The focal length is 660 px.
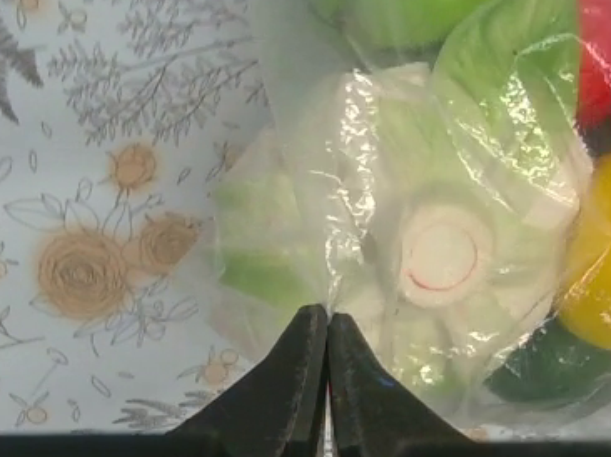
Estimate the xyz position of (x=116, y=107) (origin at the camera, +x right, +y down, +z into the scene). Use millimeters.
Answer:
(-81, -52, 285)

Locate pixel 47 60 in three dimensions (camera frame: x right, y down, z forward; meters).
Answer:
(-0.108, -0.070, 0.279)

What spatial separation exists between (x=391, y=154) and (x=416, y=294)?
0.115 ft

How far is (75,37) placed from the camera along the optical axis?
0.277 meters

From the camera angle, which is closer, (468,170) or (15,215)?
(468,170)

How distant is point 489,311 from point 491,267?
1.1 cm

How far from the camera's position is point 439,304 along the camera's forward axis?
6.29 inches

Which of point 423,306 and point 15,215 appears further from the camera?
point 15,215

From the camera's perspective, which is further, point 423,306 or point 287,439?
point 423,306

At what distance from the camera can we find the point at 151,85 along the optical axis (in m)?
0.284

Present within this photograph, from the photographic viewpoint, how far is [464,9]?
0.566 ft

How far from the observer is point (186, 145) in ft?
0.956

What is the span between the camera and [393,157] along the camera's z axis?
0.162 meters

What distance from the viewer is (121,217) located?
0.298 meters

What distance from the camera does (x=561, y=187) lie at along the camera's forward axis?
0.157 m

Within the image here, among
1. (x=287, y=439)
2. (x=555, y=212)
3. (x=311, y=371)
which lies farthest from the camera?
(x=555, y=212)

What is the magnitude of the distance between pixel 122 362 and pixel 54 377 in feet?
0.110

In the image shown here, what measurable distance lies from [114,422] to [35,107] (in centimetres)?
15.4

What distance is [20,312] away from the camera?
12.05 inches

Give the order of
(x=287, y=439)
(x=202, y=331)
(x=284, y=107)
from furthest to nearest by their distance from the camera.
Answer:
(x=202, y=331) → (x=284, y=107) → (x=287, y=439)

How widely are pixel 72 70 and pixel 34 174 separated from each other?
48mm

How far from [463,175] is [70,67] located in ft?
0.625

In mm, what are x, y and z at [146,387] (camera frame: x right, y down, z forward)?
(-77, 78, 320)
